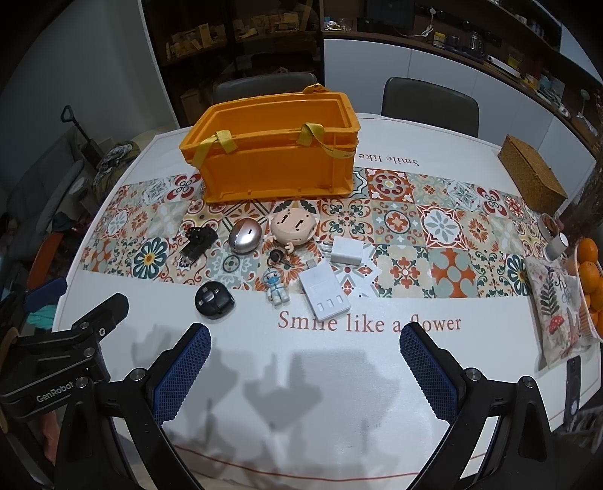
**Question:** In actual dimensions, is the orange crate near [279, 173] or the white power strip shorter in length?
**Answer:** The white power strip.

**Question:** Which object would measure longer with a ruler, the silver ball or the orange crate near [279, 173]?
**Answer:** The orange crate.

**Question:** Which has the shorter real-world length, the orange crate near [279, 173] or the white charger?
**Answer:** The white charger.

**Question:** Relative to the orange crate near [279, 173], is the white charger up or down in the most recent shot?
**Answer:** Down.

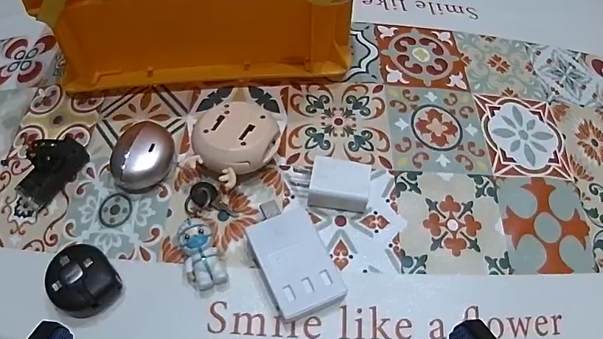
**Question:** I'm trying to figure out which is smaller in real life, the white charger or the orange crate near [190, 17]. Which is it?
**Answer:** The white charger.

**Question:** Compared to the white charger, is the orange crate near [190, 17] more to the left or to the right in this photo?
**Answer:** Left.

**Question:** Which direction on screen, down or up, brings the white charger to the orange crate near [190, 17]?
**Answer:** Up.

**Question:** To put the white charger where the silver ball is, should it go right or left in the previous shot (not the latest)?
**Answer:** Left.

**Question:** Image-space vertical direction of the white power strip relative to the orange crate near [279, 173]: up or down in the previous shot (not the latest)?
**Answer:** Down.

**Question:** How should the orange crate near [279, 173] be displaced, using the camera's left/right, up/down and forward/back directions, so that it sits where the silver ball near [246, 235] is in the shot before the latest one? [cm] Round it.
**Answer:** Left 5 cm, down 11 cm, back 3 cm.

